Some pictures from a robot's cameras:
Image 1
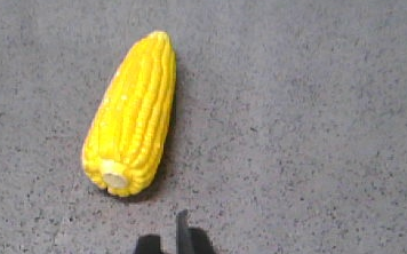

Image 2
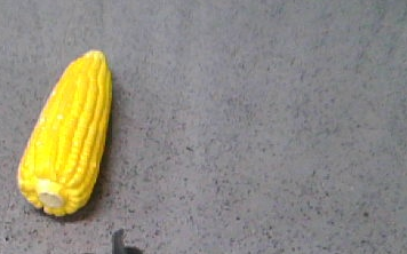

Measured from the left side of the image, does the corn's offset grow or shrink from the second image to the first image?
grow
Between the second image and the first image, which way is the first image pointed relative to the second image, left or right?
left
